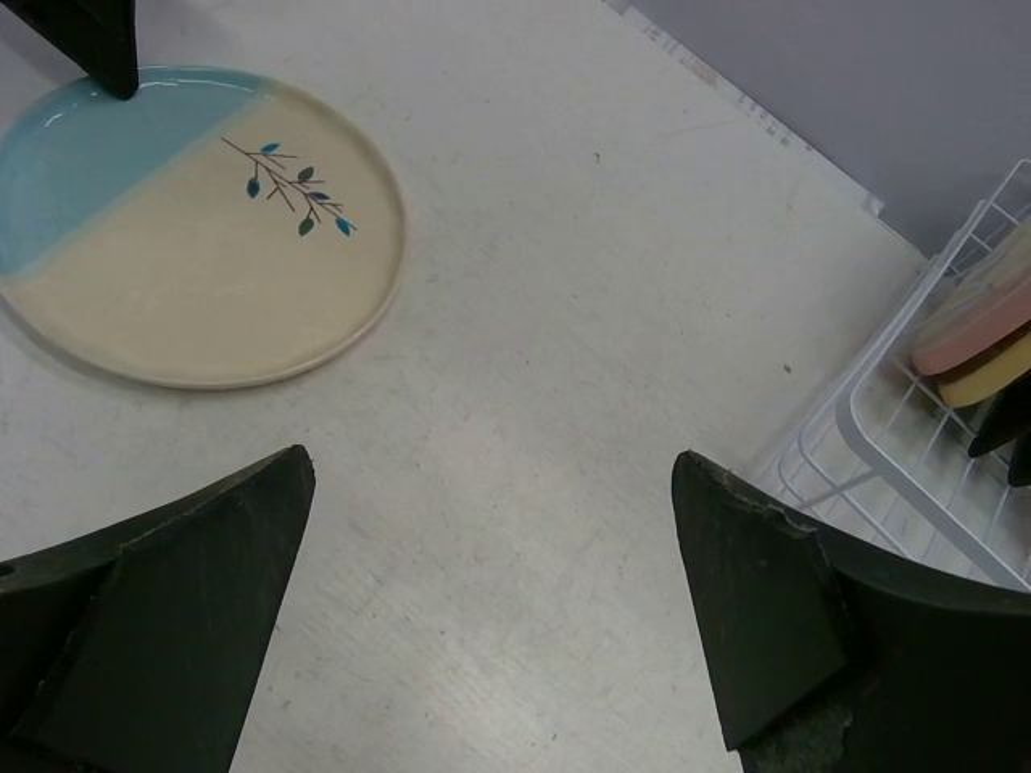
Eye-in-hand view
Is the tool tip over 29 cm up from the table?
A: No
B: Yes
A

